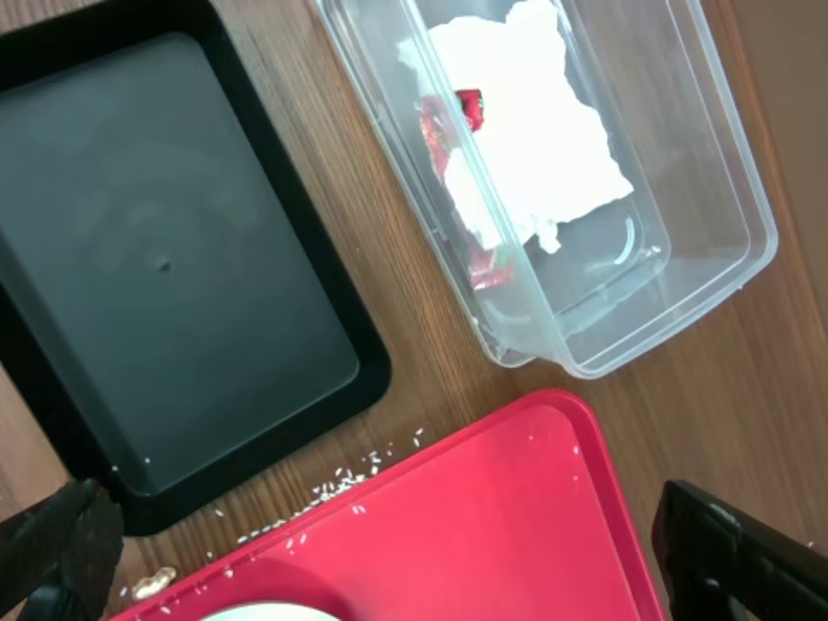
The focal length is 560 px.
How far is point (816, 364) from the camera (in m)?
0.533
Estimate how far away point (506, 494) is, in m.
0.422
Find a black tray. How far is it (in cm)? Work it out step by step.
Position in the image: (73, 145)
Edges: (13, 33), (268, 463)
Apparent span = √((268 − 13)² + (463 − 33)²) = 500 px
Physical span ≈ 28.9 cm
Distance = focal length × physical span ÷ apparent span = 560 × 28.9 ÷ 500 = 32.4 cm
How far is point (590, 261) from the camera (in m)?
0.441
